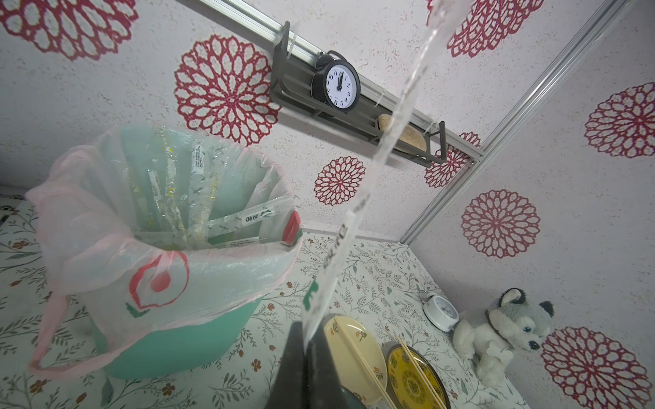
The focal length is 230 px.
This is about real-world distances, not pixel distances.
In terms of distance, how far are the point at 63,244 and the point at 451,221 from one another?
3.259 feet

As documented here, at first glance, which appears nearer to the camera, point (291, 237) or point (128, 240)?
point (128, 240)

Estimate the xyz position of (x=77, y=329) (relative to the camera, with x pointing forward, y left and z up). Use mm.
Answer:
(319, 326, -167)

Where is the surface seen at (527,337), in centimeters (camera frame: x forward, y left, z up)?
(52.2, -49.4, -28.9)

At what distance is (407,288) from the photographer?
72.1cm

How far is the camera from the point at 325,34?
1.456ft

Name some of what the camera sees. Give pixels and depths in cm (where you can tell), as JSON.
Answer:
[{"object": "bin", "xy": [184, 339], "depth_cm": 26.7}, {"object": "sleeve", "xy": [384, 147]}]

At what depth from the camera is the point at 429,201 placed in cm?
89.1

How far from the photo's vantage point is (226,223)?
289mm

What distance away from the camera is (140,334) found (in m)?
0.182

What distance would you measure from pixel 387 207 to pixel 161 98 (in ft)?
2.347

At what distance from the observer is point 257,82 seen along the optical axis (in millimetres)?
463

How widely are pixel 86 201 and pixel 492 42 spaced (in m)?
0.816

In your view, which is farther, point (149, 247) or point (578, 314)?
point (578, 314)

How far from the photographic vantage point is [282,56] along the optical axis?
38.0 cm

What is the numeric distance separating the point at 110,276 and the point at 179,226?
0.105 metres

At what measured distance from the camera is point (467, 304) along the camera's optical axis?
0.787 meters

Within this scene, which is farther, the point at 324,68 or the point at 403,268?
the point at 403,268
